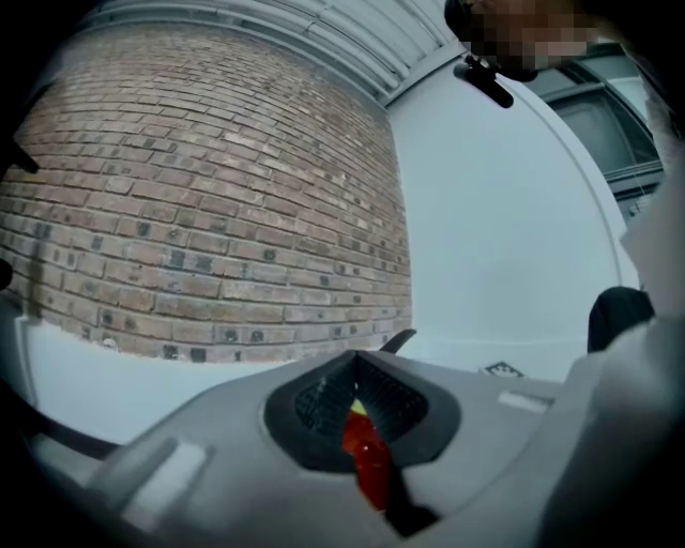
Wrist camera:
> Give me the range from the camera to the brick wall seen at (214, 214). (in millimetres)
about 368 millimetres
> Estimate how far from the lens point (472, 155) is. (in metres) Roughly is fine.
about 0.71 metres
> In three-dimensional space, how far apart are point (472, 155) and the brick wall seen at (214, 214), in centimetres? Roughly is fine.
about 131 centimetres
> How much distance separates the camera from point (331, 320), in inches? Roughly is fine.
about 22 inches
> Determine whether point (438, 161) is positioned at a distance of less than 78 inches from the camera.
yes
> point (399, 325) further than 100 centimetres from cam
no
